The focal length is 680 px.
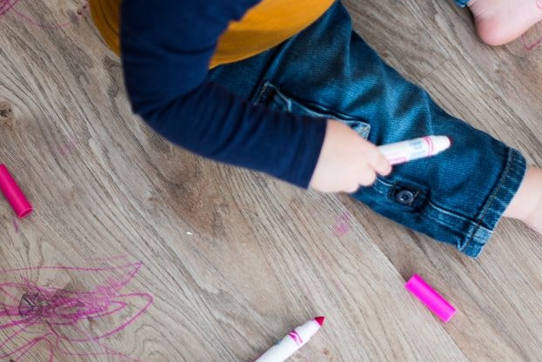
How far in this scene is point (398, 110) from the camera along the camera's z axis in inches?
29.9

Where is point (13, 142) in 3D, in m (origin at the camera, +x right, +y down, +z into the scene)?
(-0.31, -0.05, 0.83)

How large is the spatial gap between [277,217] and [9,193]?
32cm

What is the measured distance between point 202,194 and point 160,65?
0.96ft

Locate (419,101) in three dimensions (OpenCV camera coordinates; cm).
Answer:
(17, -9, 77)

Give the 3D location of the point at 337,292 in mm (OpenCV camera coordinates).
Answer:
(79, 133, 805)

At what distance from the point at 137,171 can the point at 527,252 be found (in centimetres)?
48

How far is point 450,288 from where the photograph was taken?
81cm

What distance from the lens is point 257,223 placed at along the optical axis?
2.69 feet

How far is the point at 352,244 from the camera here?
81 centimetres

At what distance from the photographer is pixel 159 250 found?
0.81m

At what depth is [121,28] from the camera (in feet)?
1.84

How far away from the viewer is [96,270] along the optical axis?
805 millimetres

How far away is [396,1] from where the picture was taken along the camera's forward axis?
856 millimetres

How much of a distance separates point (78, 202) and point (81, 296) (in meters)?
0.11

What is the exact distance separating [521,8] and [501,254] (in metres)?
0.29

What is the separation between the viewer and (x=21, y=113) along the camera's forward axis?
2.72 feet

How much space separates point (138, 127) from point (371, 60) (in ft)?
0.94
